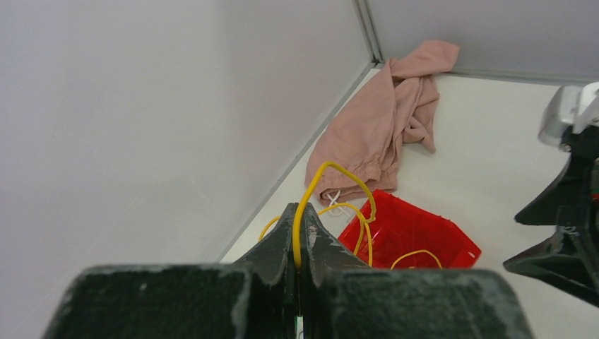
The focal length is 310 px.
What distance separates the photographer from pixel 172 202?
60.1 cm

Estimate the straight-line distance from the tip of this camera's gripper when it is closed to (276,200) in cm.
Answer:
58.6

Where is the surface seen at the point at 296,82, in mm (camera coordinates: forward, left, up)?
(737, 19, 213)

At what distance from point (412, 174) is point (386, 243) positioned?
15.4 centimetres

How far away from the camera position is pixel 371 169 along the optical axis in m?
0.587

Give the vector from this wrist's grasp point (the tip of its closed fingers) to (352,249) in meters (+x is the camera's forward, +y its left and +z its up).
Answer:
(0.355, -0.082, -0.112)

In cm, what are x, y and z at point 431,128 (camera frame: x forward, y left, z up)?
(64.5, -26.9, 9.0)

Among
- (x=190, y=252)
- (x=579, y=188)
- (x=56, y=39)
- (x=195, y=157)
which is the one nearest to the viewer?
(x=579, y=188)

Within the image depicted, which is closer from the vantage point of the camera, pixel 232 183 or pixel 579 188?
pixel 579 188

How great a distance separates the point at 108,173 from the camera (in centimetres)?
50.7

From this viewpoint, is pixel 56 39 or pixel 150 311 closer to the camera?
pixel 150 311

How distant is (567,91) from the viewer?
19.9 cm

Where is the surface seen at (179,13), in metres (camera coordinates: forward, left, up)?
(0.514, 0.211, 0.266)

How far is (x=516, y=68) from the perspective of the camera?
0.685 metres

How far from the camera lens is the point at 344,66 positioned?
84.0 centimetres

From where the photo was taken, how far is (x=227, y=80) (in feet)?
2.010

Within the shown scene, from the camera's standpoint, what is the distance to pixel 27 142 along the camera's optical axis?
42.6 centimetres

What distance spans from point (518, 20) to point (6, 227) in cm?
96.1

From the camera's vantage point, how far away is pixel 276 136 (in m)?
0.743

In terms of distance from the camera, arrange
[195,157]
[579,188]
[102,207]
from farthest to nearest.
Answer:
[195,157]
[102,207]
[579,188]

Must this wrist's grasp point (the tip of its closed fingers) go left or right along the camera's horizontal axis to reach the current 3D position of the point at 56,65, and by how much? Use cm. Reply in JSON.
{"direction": "left", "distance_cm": 34.4}

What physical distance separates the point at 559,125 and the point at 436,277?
0.715 feet

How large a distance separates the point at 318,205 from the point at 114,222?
0.388m

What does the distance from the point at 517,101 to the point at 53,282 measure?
90.2 centimetres

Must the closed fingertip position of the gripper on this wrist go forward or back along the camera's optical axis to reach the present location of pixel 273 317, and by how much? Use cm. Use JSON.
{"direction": "back", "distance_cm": 9.7}

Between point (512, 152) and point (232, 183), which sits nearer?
point (512, 152)

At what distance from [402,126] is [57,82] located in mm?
592
